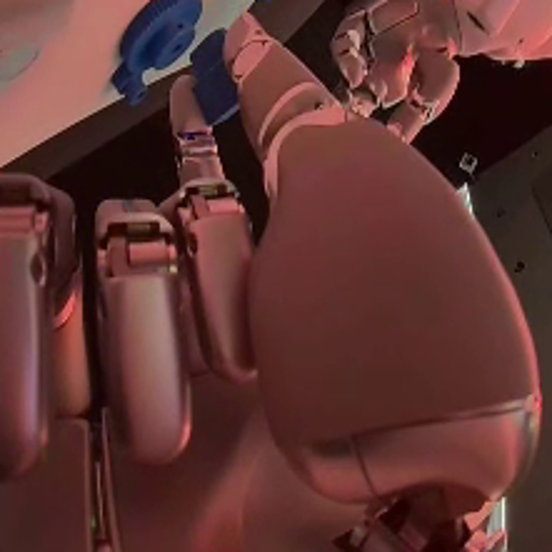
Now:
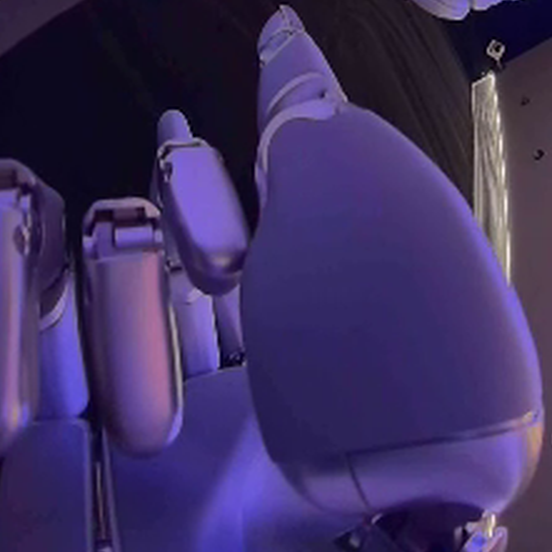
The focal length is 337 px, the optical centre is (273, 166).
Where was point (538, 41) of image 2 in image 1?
[510, 150]
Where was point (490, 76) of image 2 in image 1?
[465, 188]
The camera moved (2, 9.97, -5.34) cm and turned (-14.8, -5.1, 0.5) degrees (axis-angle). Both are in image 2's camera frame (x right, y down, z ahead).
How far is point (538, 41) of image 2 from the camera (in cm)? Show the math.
Match in image 1: (510, 150)
Lens distortion: too large to triangulate
Depth ≈ 212.8 cm
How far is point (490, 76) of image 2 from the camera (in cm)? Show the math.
Match in image 1: (465, 188)
Lens distortion: too large to triangulate
Depth ≈ 236.4 cm
